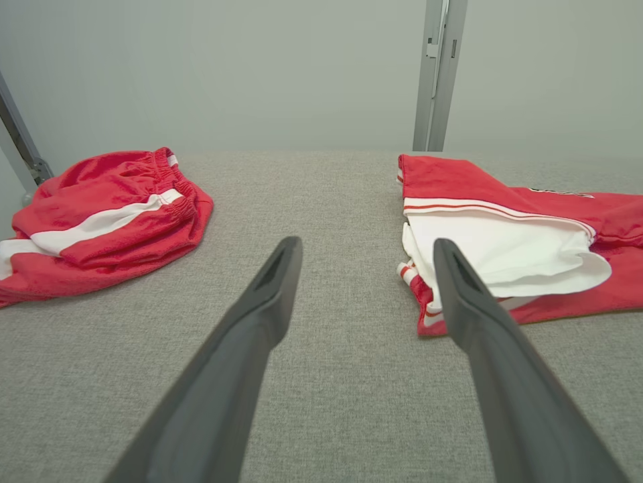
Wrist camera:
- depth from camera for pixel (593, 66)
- 63.5 cm
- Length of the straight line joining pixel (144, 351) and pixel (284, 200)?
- 19.8 cm
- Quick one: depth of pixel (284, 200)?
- 36.9 cm
